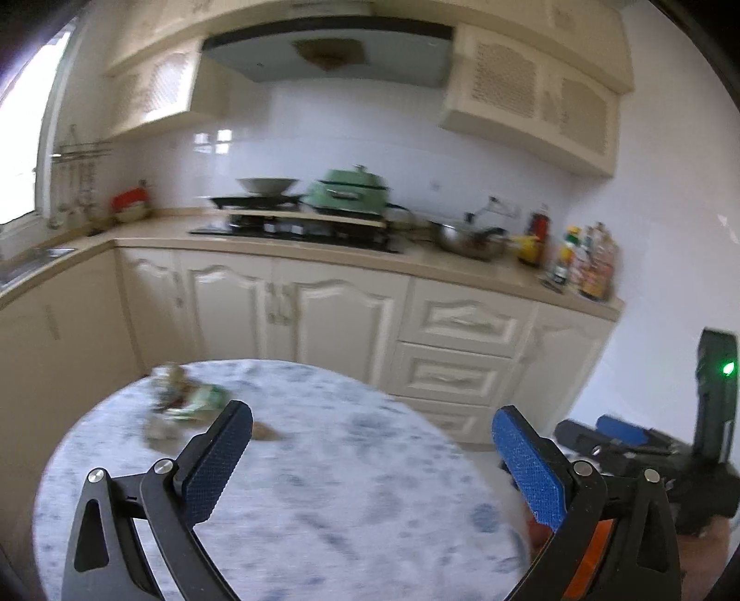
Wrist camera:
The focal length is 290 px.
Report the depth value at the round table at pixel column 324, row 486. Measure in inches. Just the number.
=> 10.4
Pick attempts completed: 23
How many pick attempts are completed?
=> 23 pick attempts are completed.
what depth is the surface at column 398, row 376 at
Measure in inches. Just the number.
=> 38.9
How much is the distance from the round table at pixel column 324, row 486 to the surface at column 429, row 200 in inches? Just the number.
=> 49.9
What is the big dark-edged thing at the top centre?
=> It is a range hood.
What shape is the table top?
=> Round
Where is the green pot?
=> The green pot is on the stove.
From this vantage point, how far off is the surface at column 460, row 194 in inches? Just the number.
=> 48.3
